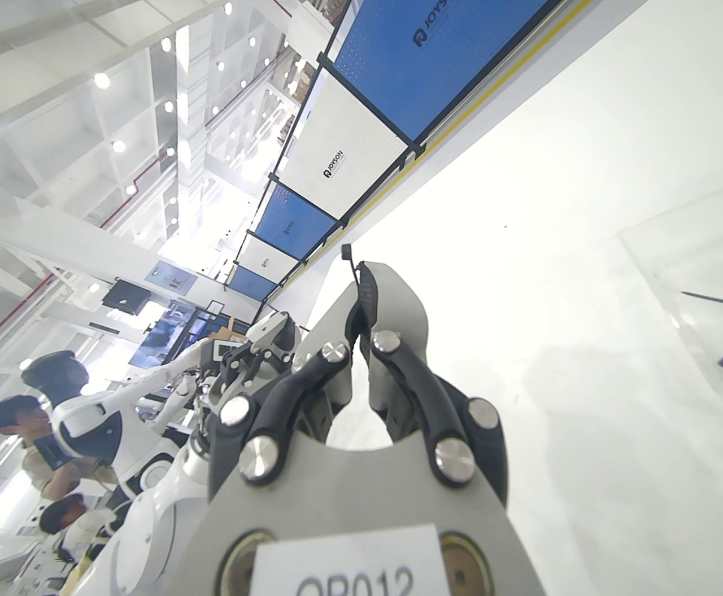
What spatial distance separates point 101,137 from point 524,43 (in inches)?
282.28

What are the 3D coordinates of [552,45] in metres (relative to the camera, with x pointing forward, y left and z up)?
(1.371, -1.015, 1.298)

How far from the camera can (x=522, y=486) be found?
6.37 inches

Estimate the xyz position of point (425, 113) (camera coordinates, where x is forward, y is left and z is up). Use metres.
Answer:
(2.079, -0.498, 1.406)

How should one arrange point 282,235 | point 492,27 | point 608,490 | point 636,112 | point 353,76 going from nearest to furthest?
point 608,490
point 636,112
point 492,27
point 353,76
point 282,235

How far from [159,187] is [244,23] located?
433.3 cm

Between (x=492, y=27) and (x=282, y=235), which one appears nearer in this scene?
(x=492, y=27)

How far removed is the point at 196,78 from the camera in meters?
5.673

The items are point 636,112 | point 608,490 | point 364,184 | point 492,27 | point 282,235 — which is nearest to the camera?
point 608,490

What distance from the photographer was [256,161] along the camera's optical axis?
21.318ft

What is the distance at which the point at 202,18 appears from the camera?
5131 mm

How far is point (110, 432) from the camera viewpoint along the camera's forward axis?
1.264 meters

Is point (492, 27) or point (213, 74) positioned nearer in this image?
point (492, 27)

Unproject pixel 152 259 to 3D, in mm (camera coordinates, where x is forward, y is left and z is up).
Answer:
(4438, 3760, 451)

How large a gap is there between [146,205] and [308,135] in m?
5.752

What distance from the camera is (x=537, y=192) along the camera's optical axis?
0.265 metres

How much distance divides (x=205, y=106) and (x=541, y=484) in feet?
26.690

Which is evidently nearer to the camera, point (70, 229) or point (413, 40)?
point (413, 40)

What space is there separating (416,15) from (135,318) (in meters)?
6.210

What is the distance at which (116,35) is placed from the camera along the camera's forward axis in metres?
4.237

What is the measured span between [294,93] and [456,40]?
20.013 feet

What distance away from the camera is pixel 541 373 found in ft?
0.607

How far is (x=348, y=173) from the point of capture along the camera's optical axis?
2.665 metres
